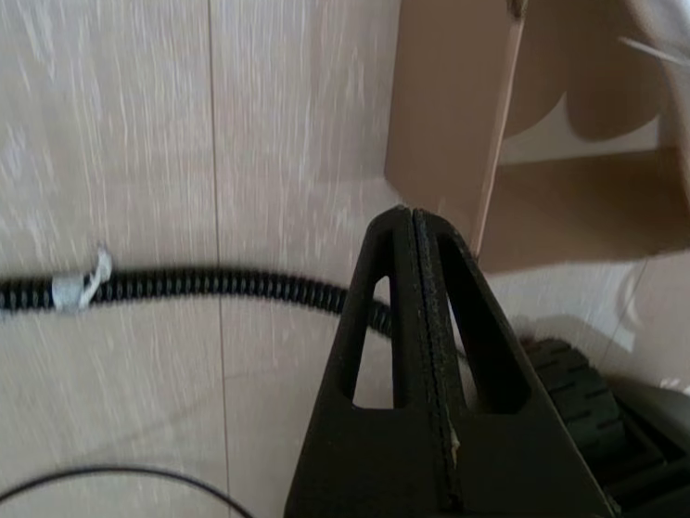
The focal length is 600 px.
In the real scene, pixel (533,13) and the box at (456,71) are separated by 12.2 centimetres, point to point.
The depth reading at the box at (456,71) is 30.8 centimetres.
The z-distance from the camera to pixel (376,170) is 42.7 centimetres.
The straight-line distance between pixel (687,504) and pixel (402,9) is 38.1 centimetres.
